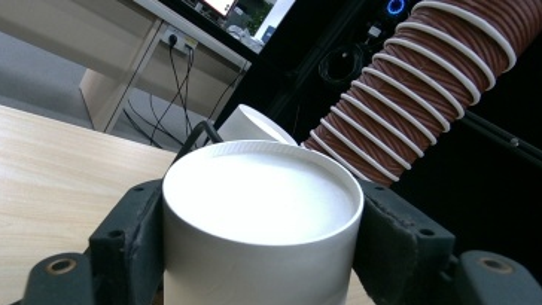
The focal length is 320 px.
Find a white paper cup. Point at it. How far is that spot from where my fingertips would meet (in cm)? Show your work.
Where the fingertips would meet: at (258, 200), depth ≈ 11.4 cm
White paper cup: at (262, 200), depth ≈ 8.9 cm
Forward = object depth − fingertip depth = 8.9 − 11.4 = -2.5 cm
Right of the fingertips ≈ -0.1 cm
Down from the fingertips ≈ -0.2 cm
Distance = √(forward² + right² + down²) = √((-2.5)² + (-0.1)² + (-0.2)²) = 2.5 cm
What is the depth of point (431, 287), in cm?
7.2
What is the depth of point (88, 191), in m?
0.303
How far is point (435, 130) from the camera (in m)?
0.253
